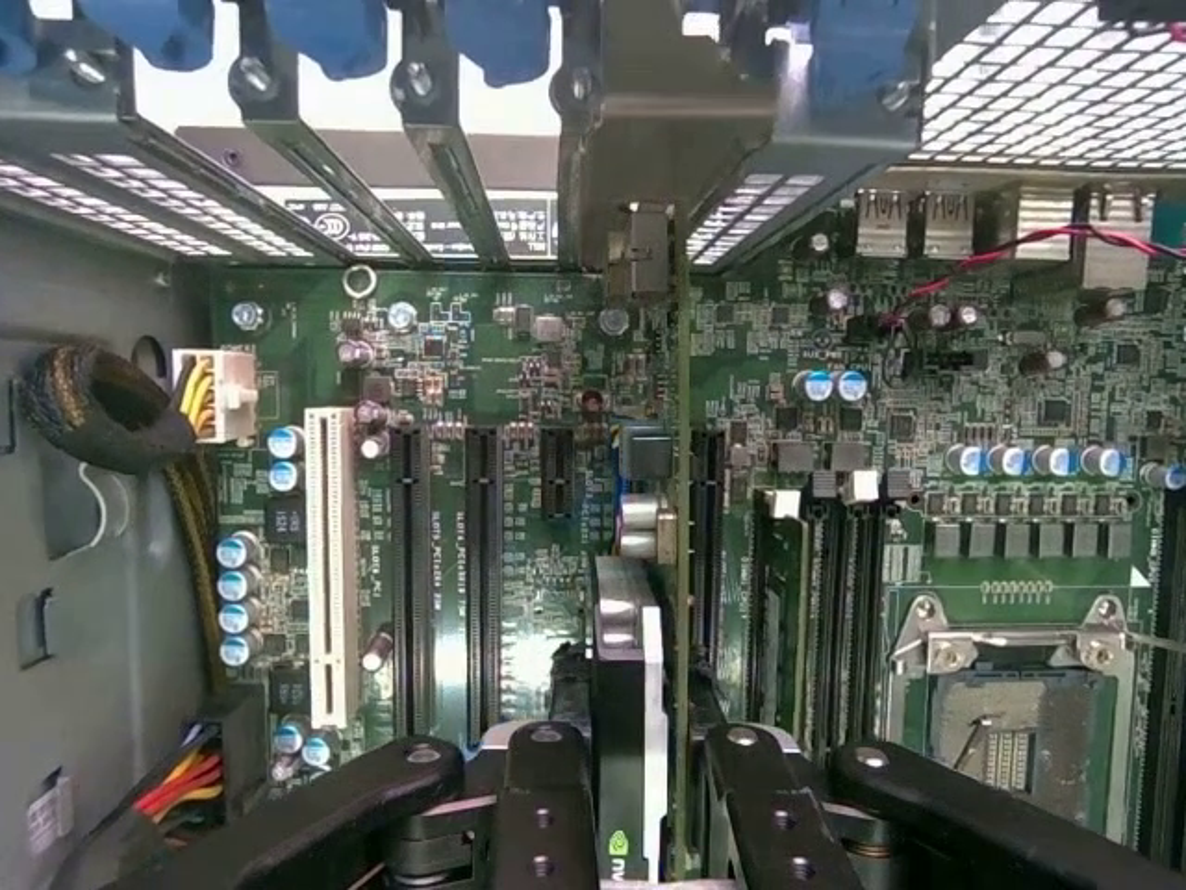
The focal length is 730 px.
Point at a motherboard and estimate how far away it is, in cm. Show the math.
Pixel: (929, 492)
Edge pixels: (220, 509), (1164, 553)
Size in pixels = √((1164 - 220)² + (553 - 509)²) = 945 px
Real size ≈ 27.5 cm
Depth = focal length · real size / size in pixels = 730 · 27.5 / 945 = 21.2 cm
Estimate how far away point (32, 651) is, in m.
0.144
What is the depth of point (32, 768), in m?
0.144
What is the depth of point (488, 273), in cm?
20.1
